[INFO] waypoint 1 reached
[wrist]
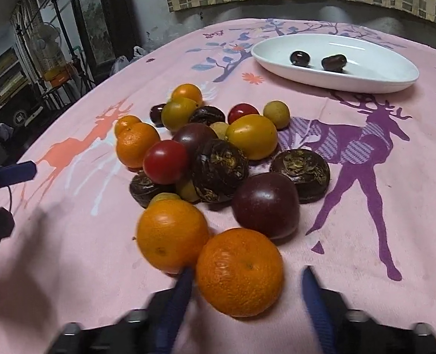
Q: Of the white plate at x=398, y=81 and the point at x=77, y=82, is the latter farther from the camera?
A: yes
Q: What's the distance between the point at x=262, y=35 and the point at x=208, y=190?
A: around 49.9 centimetres
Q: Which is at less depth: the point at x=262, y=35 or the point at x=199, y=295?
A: the point at x=199, y=295
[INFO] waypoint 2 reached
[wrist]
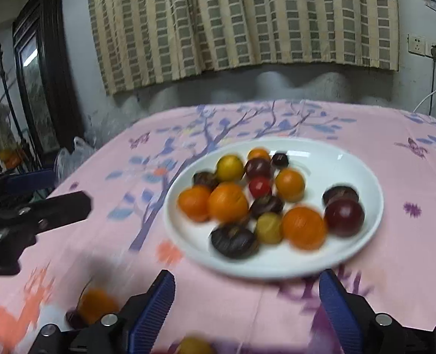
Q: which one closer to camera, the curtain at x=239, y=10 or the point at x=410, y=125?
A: the point at x=410, y=125
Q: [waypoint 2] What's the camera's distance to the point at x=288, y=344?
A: around 13.5 centimetres
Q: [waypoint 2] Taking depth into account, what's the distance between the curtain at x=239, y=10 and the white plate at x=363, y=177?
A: around 81.6 centimetres
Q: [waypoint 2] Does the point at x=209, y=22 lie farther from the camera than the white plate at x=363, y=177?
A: yes
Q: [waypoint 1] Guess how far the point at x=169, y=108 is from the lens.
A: around 23.3 centimetres
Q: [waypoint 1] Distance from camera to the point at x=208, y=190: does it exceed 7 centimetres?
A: yes
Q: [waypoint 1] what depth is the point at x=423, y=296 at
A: around 7.8 centimetres
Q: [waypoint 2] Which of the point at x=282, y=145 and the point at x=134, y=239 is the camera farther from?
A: the point at x=282, y=145
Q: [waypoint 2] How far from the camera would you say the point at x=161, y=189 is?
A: around 36.3 centimetres
